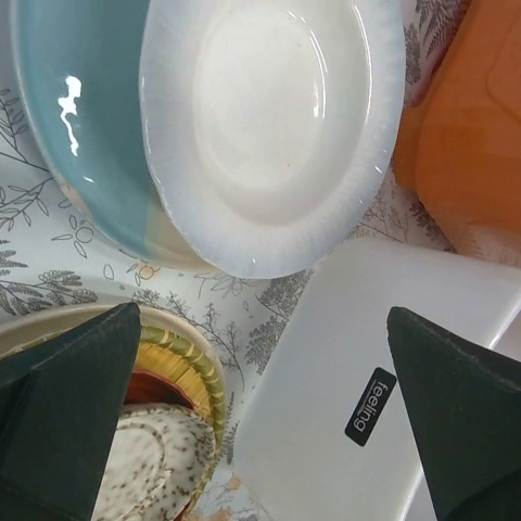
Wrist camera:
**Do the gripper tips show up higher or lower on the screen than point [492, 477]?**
higher

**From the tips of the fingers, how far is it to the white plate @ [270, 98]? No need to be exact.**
14cm

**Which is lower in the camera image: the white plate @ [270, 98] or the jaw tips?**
the jaw tips

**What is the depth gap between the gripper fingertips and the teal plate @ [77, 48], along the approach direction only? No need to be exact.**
9cm

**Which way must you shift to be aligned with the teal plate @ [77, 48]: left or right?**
left

